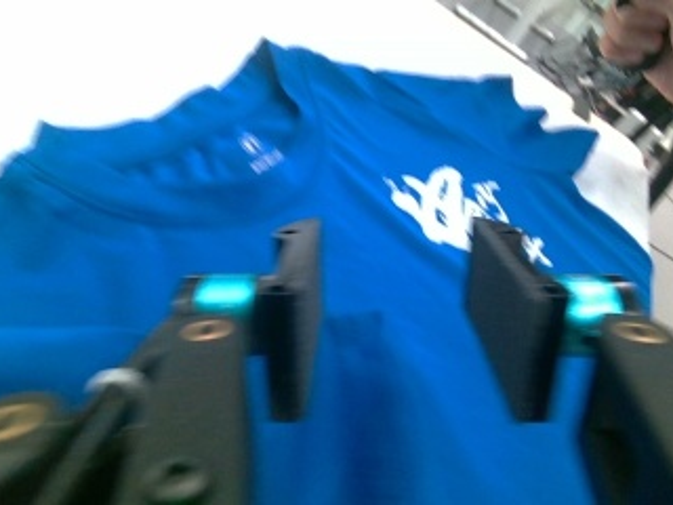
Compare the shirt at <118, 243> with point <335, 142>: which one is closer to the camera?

shirt at <118, 243>

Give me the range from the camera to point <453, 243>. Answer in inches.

8.7

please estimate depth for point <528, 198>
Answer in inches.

10.7

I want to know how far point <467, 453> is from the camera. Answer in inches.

6.1

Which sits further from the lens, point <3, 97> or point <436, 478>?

point <3, 97>

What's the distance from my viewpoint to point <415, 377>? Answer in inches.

6.5

